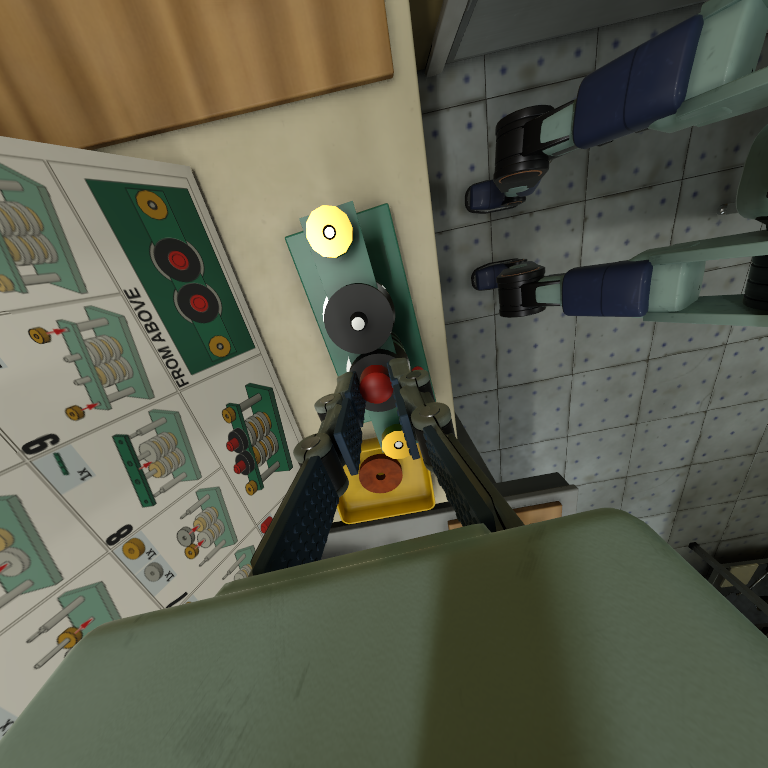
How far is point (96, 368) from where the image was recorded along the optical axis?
0.190 m

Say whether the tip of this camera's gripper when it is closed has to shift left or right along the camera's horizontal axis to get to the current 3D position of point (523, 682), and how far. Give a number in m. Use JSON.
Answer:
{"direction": "right", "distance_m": 0.018}

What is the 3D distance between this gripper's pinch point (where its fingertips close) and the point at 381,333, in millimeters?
56

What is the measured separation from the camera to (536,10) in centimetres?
68.3

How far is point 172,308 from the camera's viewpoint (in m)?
0.229

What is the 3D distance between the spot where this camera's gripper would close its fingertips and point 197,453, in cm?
18.5

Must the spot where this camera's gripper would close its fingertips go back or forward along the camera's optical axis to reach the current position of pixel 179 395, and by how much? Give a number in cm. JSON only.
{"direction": "forward", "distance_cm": 6.3}

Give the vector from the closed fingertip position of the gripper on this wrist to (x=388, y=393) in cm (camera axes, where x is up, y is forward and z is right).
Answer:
(0.1, 0.9, 0.7)

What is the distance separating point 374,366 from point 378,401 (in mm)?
24

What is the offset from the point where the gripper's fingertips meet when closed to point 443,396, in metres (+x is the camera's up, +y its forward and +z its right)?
(-0.009, 0.172, 0.078)

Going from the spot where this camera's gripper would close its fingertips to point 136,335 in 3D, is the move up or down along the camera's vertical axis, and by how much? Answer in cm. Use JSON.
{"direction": "up", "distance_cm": 4.3}

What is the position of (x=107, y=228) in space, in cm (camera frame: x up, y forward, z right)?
(10.9, 19.5, -19.4)

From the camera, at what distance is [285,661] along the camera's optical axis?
1.38 inches

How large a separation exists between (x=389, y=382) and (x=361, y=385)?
1.8 centimetres

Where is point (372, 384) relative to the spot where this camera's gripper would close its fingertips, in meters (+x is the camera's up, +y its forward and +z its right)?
(0.006, 0.005, -0.003)

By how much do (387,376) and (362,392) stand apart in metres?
0.019

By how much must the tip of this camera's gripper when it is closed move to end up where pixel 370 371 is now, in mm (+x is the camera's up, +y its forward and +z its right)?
(15, 9, -4)

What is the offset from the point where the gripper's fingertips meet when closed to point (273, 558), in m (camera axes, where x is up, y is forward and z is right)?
(-0.039, -0.097, -0.024)

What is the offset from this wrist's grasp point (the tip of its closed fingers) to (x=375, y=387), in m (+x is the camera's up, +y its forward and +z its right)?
(0.005, 0.006, -0.001)

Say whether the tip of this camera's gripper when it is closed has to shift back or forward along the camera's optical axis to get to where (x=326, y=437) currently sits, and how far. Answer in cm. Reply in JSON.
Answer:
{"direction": "back", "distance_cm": 5.4}
